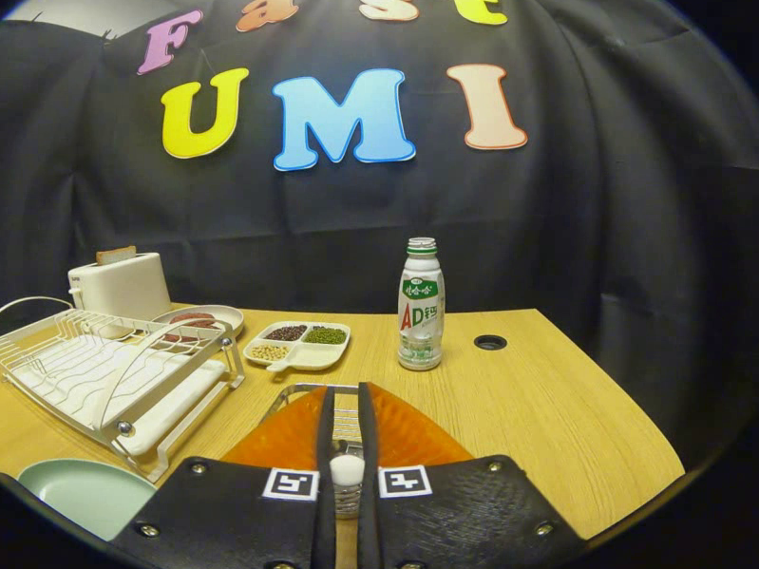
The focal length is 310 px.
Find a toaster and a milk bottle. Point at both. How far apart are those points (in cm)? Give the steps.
Toaster: pixel (118, 285), depth ≈ 47.5 cm
Milk bottle: pixel (420, 303), depth ≈ 37.4 cm
Difference in the image plane ≈ 53.2 cm
Depth difference = 47.5 − 37.4 = 10.1 cm
Straight-line distance = √(difference in the image plane² + depth difference²) = √(53.2² + 10.1²) = 54.2 cm
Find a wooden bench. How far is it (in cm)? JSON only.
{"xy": [551, 424], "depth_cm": 23.1}
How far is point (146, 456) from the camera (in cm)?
19.4
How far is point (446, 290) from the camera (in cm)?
71.6
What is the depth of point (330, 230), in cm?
73.4
